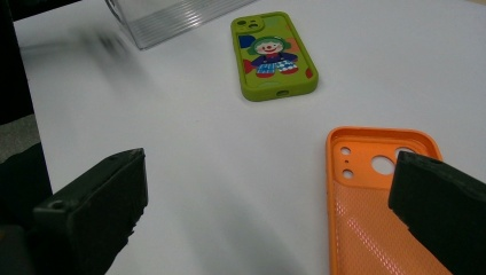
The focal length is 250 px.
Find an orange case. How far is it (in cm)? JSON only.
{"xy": [375, 248], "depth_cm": 14.9}
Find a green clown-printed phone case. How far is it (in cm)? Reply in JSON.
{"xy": [277, 71], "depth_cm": 24.9}
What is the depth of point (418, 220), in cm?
7.9
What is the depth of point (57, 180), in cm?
21.2
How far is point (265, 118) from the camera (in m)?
0.227
